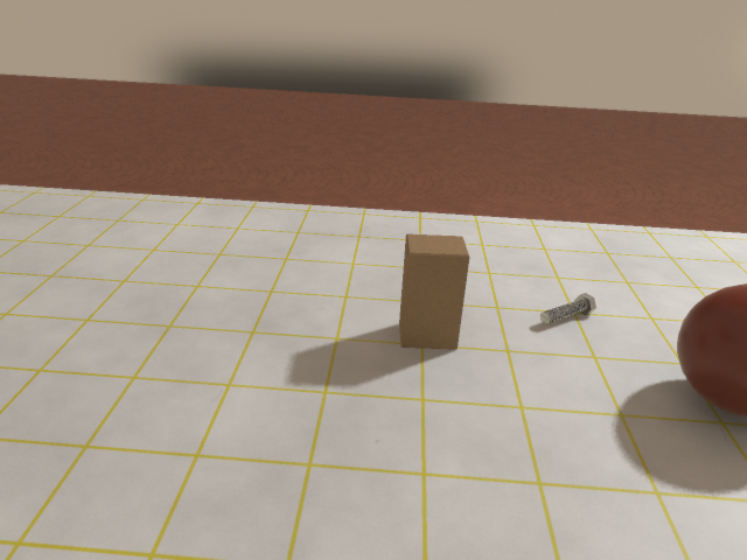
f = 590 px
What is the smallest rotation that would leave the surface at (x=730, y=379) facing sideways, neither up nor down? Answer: 2 deg
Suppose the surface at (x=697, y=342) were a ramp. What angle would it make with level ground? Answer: 78 deg
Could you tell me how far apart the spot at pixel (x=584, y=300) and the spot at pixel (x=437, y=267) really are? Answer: 0.123 m
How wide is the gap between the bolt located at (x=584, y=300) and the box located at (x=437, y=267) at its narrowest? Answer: 0.056 m
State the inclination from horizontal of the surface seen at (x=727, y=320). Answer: 50 deg
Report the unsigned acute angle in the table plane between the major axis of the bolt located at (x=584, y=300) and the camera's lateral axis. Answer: 31 deg
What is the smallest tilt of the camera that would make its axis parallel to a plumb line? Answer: 62 deg
